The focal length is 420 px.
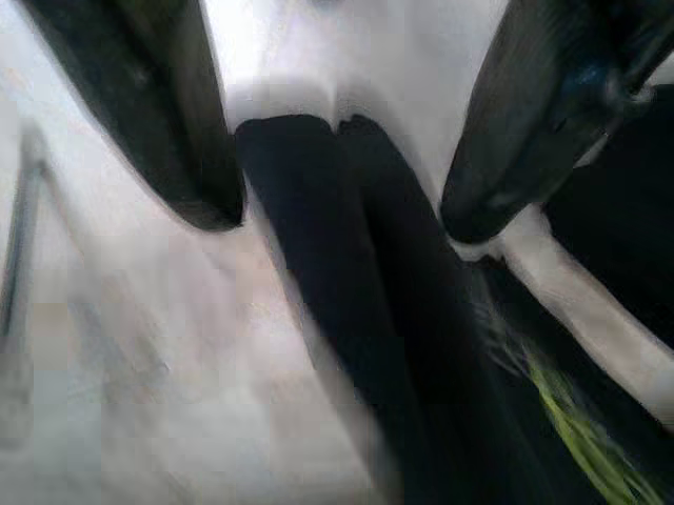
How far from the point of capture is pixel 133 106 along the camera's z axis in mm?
62

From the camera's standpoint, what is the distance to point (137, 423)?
868 mm

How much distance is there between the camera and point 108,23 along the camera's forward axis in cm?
6.1

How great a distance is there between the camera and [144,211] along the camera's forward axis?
662 millimetres

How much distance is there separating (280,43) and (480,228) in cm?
57.0

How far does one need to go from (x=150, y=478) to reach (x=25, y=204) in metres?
0.683

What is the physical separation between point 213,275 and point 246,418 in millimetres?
340

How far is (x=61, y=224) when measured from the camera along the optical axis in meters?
0.658

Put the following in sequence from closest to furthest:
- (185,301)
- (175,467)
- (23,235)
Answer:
(23,235) → (185,301) → (175,467)

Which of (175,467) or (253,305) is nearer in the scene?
(253,305)

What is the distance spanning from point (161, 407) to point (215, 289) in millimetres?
309

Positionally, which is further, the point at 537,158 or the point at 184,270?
the point at 184,270

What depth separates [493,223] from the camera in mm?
92

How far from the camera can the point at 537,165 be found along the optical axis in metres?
0.069

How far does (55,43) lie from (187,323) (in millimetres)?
770

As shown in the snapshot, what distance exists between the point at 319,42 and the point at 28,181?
45.6cm

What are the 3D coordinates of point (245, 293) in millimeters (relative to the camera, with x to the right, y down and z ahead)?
(-166, 61, 758)

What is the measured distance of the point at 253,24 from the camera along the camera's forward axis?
0.561m

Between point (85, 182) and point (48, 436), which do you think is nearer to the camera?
point (85, 182)

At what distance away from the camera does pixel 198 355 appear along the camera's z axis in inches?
31.92

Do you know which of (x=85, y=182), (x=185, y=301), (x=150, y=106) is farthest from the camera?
(x=185, y=301)

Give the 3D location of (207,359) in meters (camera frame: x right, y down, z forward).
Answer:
(-0.254, 0.196, 0.817)

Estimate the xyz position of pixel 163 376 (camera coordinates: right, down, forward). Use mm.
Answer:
(-346, 232, 826)
